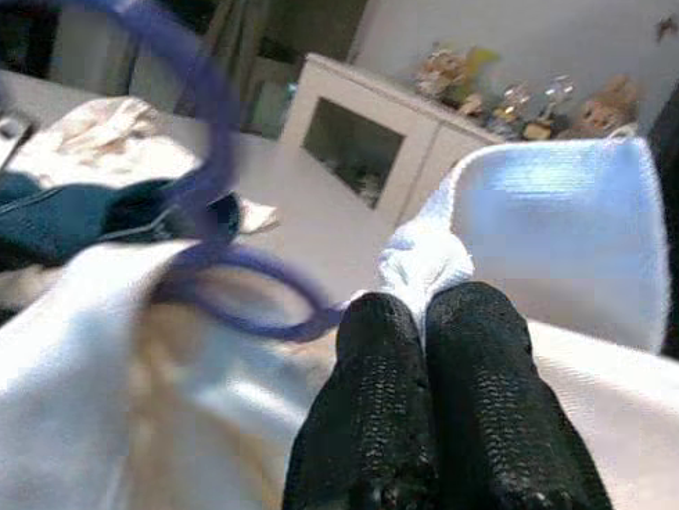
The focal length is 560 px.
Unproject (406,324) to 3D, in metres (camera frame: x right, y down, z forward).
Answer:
(0.010, 0.010, 0.079)

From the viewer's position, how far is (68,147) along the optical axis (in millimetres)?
715

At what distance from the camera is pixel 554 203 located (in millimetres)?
107

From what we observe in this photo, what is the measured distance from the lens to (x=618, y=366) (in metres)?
0.102

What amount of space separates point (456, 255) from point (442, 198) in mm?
22

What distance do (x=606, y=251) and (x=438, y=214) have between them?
1.27 inches

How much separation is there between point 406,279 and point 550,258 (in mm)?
38

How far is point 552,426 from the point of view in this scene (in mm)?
60

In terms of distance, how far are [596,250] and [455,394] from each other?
5.4 centimetres

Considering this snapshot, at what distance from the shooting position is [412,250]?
97 millimetres

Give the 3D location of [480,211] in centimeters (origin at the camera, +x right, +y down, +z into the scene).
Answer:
(2.9, -0.9, 11.1)

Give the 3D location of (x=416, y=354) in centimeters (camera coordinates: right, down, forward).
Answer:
(1.0, 1.3, 7.3)

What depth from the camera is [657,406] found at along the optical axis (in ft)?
0.319

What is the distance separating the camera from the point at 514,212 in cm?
11.1

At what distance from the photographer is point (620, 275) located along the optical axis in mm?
102

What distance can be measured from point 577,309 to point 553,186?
2.8 centimetres

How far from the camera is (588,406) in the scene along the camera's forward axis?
0.102 metres
